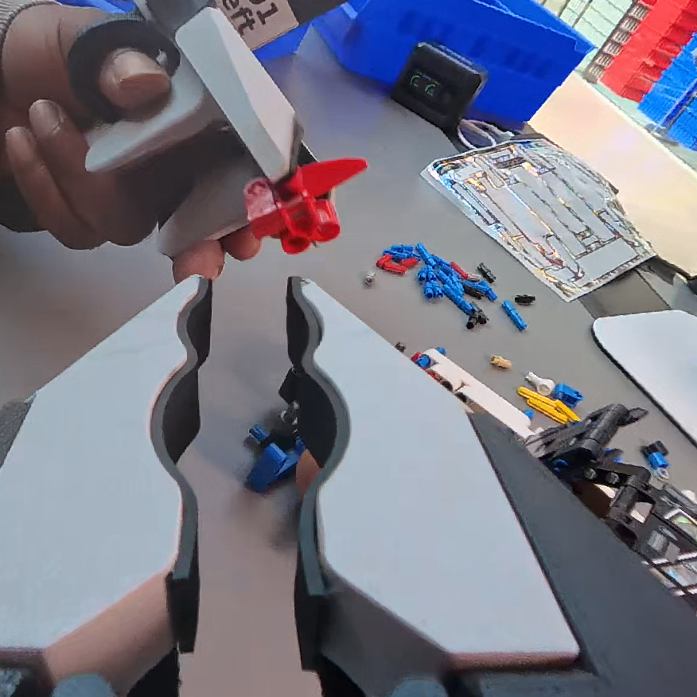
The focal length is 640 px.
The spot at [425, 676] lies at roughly 0.066 m from the camera.
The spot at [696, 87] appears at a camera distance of 4.665 m.
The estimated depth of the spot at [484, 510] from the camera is 0.082 m.
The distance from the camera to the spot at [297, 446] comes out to 0.266 m.
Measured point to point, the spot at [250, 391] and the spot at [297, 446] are 0.040 m apart.
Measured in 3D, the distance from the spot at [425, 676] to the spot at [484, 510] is 0.022 m.
